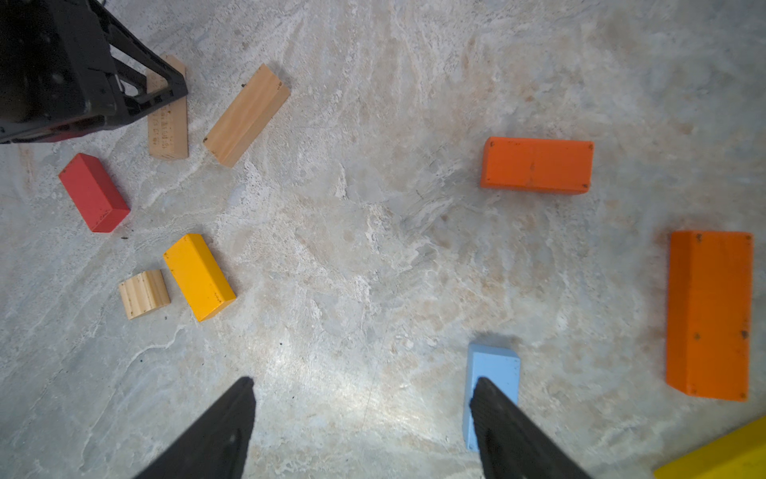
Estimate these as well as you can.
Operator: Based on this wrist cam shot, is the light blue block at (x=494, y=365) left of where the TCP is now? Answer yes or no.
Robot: no
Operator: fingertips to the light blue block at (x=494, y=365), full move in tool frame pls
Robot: right by 8.3 cm, down by 6.0 cm, forward by 6.1 cm
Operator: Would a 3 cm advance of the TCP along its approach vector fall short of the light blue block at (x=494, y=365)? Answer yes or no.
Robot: yes
